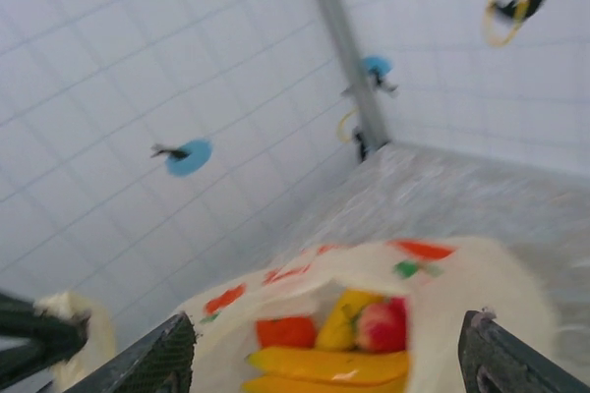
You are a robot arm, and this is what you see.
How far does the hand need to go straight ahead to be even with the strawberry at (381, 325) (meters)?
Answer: I'd say 0.229 meters.
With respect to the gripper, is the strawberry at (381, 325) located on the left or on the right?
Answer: Going by the photo, right.
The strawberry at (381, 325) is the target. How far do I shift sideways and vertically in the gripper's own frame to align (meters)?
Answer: Move 0.060 meters to the right and 0.226 meters down.
